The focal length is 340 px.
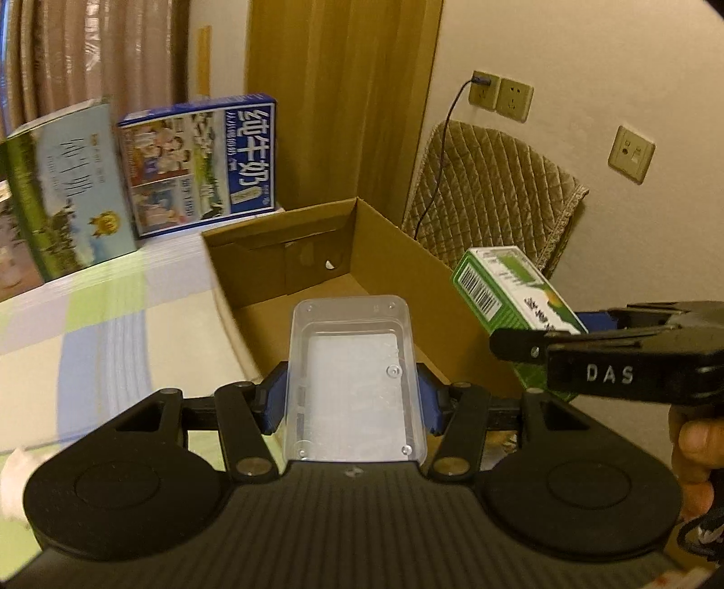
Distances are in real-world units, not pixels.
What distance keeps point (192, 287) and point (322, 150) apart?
1.503 feet

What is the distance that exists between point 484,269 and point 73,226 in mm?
589

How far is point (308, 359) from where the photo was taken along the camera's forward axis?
0.138 meters

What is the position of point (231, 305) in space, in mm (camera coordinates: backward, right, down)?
(-431, -163, 24)

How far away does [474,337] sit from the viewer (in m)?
0.332

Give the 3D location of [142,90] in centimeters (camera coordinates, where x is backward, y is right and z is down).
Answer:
(-99.4, -85.4, -79.6)

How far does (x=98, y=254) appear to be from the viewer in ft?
1.523

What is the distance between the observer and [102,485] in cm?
4.3

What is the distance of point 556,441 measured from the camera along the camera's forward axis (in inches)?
2.38

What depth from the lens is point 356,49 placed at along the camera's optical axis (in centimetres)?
62.3

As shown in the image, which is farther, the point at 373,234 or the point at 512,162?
the point at 512,162

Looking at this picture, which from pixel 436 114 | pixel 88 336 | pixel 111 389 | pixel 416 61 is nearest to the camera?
pixel 111 389

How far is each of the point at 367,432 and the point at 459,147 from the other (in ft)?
2.541

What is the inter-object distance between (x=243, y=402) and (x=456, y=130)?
0.811 metres

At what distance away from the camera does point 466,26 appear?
62.3 cm

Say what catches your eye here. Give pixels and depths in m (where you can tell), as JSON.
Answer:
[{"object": "clear plastic box", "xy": [356, 375]}, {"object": "open cardboard box", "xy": [385, 245], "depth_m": 0.423}, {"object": "medicine carton", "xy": [506, 289], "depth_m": 0.192}, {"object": "checked tablecloth", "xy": [91, 318], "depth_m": 0.387}]

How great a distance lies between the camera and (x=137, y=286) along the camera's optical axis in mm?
451

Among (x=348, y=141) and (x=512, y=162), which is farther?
(x=348, y=141)
